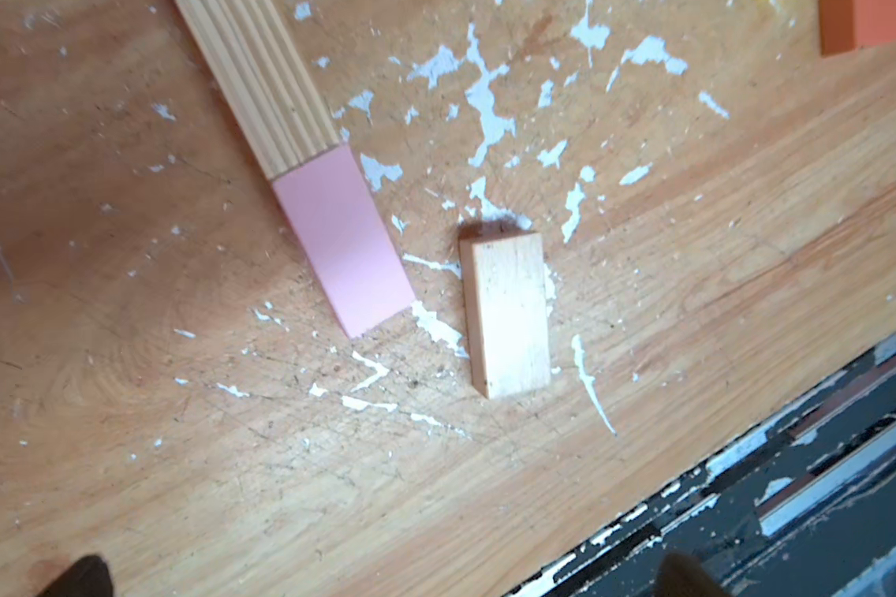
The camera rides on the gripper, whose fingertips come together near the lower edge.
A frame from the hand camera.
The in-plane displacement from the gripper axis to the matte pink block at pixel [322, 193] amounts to 20mm to the left and 31mm up.
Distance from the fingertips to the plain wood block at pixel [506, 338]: 126mm.
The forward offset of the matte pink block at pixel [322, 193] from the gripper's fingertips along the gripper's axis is 113mm.
